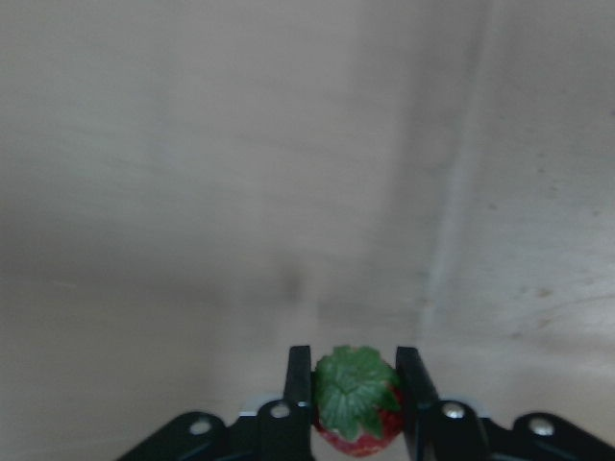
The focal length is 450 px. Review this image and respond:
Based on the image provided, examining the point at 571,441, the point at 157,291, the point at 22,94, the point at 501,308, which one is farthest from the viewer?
the point at 501,308

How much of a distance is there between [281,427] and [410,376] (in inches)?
1.69

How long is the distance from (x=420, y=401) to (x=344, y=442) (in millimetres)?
28

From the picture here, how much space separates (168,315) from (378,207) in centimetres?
8.7

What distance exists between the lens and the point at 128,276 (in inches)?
6.24

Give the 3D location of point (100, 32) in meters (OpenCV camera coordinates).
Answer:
(-0.066, -0.060, 0.136)

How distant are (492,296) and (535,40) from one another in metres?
0.098

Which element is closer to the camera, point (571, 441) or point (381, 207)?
point (571, 441)

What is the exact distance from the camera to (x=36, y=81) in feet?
0.450

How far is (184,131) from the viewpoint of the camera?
14.8cm

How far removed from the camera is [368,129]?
6.20 inches

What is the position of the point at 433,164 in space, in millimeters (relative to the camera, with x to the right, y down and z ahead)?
(43, -24, 165)

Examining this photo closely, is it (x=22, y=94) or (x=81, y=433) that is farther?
(x=81, y=433)

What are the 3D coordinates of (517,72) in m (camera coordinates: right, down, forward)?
(0.072, -0.056, 0.160)

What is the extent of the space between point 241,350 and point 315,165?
0.076 meters

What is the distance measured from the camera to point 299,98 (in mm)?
151

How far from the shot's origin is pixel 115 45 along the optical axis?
138 millimetres

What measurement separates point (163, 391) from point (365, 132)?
0.124m

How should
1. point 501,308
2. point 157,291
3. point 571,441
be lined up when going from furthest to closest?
point 501,308
point 157,291
point 571,441

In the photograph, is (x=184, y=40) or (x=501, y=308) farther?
(x=501, y=308)

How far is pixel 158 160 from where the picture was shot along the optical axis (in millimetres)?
149

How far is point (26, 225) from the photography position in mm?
148

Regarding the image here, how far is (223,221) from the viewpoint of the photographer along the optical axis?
0.520 feet
